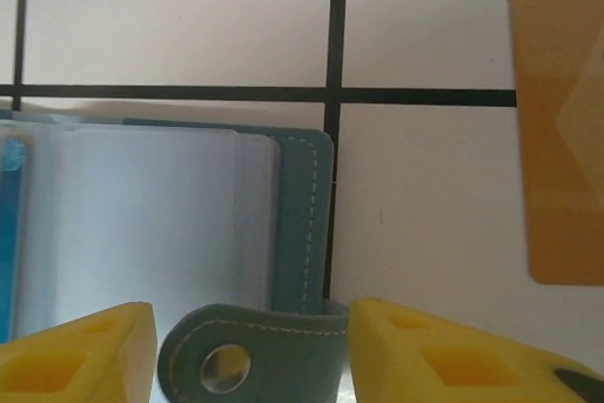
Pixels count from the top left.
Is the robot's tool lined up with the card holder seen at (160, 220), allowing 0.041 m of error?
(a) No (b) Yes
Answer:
(b)
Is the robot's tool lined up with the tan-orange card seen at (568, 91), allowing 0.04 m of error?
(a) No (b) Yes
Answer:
(a)
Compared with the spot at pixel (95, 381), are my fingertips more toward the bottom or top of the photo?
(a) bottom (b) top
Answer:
(b)
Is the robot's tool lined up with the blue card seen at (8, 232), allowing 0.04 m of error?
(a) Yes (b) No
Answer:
(b)
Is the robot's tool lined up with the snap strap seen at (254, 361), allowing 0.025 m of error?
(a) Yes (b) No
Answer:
(a)
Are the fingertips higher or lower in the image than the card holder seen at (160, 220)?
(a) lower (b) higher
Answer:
(a)
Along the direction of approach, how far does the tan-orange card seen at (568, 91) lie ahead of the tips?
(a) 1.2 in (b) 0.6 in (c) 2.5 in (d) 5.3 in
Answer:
(a)
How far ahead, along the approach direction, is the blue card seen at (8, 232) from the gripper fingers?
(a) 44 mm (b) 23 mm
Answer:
(a)
